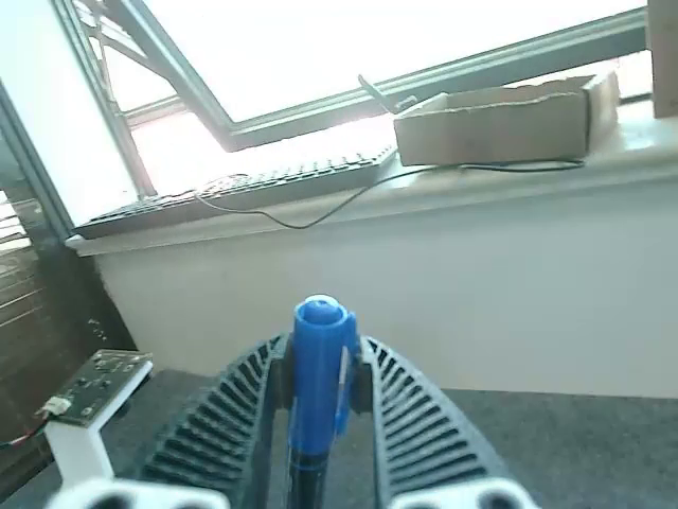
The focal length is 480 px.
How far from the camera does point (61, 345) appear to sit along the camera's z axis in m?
0.762

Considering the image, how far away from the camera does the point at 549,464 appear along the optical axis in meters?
0.453

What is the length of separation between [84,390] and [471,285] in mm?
408

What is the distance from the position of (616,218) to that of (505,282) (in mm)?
122

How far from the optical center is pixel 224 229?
62.4cm

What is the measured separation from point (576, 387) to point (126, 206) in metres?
0.706

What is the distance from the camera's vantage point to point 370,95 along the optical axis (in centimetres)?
86.9

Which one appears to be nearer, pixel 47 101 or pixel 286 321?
pixel 286 321

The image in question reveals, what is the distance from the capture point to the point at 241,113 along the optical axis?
1.012m

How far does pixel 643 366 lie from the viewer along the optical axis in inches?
19.25

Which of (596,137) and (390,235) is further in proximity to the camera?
(390,235)

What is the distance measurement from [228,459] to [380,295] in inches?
19.87

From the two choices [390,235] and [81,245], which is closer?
[390,235]

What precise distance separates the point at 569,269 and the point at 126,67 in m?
1.151

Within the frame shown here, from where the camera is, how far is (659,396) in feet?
1.617

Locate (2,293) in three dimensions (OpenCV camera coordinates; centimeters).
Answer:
(-51.0, 5.5, 69.9)

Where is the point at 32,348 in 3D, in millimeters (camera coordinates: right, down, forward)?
(-485, 141, 728)

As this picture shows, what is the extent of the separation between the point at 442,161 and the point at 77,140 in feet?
2.164

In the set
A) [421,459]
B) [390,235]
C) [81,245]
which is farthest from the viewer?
[81,245]

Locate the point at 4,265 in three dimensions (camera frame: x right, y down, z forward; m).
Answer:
(-0.509, 0.015, 0.702)

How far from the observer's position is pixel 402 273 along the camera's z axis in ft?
1.832

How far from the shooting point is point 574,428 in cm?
48.3

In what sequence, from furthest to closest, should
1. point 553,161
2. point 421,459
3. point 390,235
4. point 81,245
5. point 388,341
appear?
point 81,245, point 388,341, point 390,235, point 553,161, point 421,459
